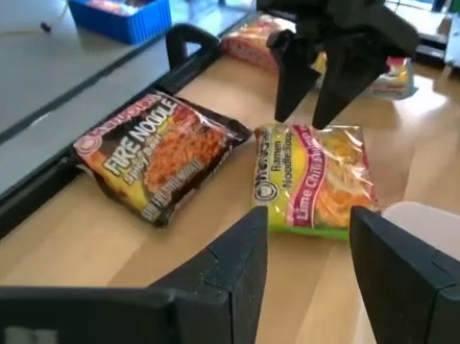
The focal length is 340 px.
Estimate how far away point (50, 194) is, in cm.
29.5
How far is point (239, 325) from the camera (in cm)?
6.3
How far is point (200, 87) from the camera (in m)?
0.434
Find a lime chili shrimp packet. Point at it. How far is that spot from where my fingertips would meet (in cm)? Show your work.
Where the fingertips would meet: pixel (307, 219), depth ≈ 11.0 cm
Lime chili shrimp packet: pixel (312, 178), depth ≈ 29.0 cm
Forward = object depth − fingertip depth = 29.0 − 11.0 = 18.0 cm
Right of the fingertips ≈ 2.1 cm
Down from the fingertips ≈ -0.3 cm
Distance = √(forward² + right² + down²) = √(18.0² + 2.1² + (-0.3)²) = 18.1 cm
